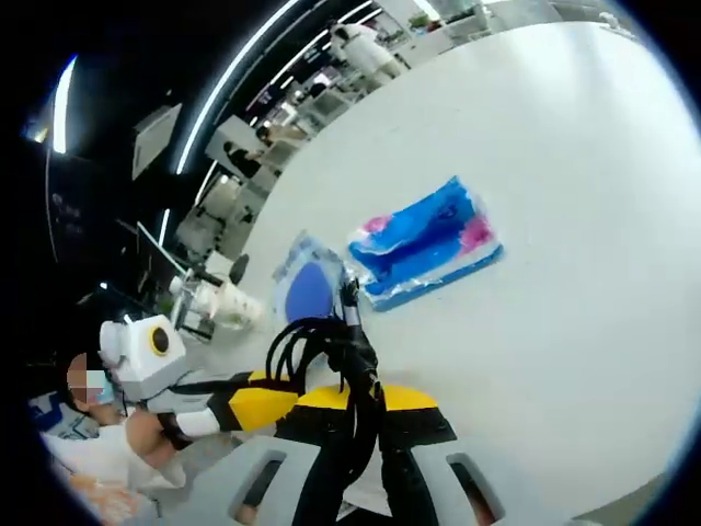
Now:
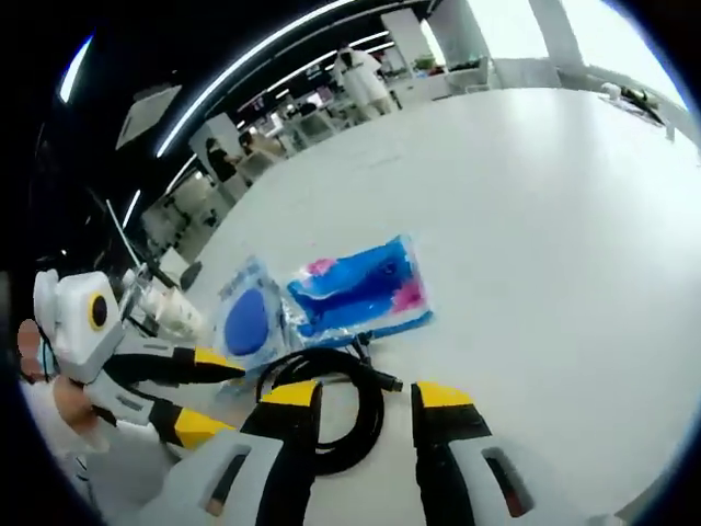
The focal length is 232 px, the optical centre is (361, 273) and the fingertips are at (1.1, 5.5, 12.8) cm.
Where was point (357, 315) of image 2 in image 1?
[426, 263]
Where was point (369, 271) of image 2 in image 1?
[430, 217]
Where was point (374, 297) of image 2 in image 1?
[440, 242]
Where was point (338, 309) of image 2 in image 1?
[405, 261]
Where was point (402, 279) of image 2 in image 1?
[465, 220]
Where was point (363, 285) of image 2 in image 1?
[426, 232]
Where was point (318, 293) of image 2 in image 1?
[381, 248]
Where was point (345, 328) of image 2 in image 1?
[416, 278]
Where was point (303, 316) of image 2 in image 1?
[370, 275]
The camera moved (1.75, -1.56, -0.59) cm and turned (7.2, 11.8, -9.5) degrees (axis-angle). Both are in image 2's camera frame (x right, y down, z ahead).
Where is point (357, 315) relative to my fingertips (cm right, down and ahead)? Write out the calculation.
Same point in image 1: (426, 263)
Lens distortion: too large to triangulate
Estimated depth ~ 20.9 cm
Right of the camera = (x - centre x) * depth / focal length = (357 - 361) * 20.9 / 232 = -0.4 cm
Down from the camera = (y - centre y) * depth / focal length = (315 - 273) * 20.9 / 232 = 3.8 cm
Offset = (right, down, depth) - fingertips = (-0.4, 3.8, 20.9) - (1.1, 5.5, 12.8) = (-1.5, -1.7, 8.1) cm
Between the fingers? no
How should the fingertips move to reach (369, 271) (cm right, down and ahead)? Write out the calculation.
Same point in image 1: (430, 217)
Lens distortion: too large to triangulate
Estimated depth ~ 20.4 cm
Right of the camera = (x - centre x) * depth / focal length = (369 - 361) * 20.4 / 232 = 0.7 cm
Down from the camera = (y - centre y) * depth / focal length = (271 - 273) * 20.4 / 232 = -0.2 cm
Offset = (right, down, depth) - fingertips = (0.7, -0.2, 20.4) - (1.1, 5.5, 12.8) = (-0.4, -5.7, 7.6) cm
Between the fingers? no
